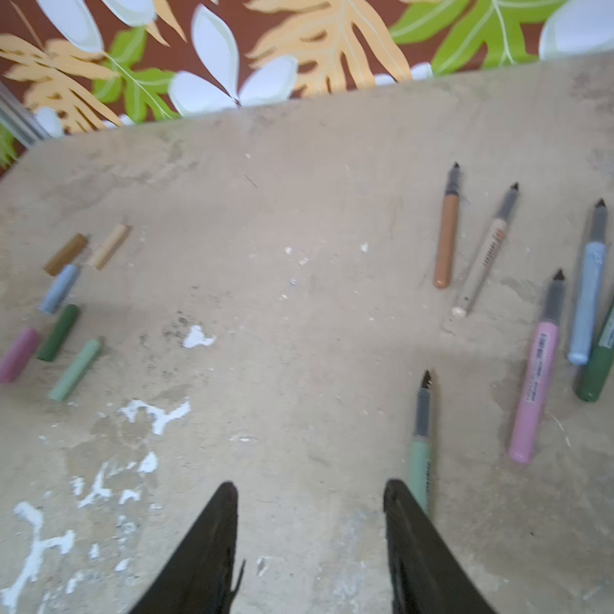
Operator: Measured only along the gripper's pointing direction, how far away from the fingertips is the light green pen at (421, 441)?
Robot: ~8.4 cm
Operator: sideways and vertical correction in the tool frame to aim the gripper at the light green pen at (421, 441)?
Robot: right 6.9 cm and down 6.9 cm
